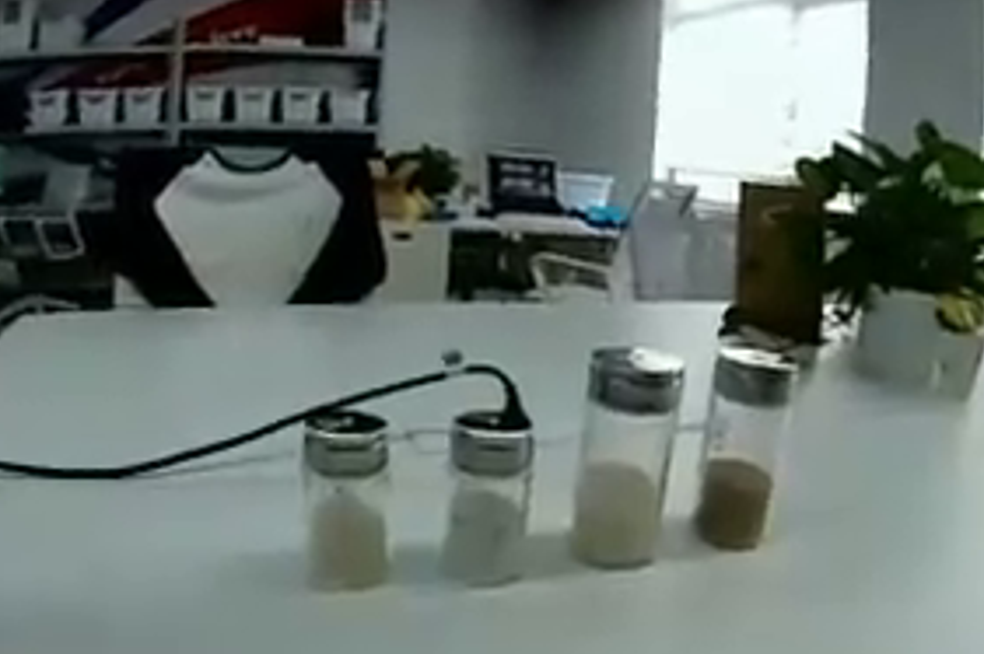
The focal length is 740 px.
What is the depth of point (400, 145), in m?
4.990
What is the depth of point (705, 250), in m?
1.937
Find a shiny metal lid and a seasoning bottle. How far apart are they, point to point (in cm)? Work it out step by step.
Shiny metal lid: pixel (635, 379), depth ≈ 39.2 cm
Seasoning bottle: pixel (751, 386), depth ≈ 42.0 cm
Difference across the image ≈ 8.0 cm
Depth difference = 42.0 - 39.2 = 2.8 cm
Total distance = √(difference across the image² + depth difference²) = √(8.0² + 2.8²) = 8.5 cm
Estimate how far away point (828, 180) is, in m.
0.954
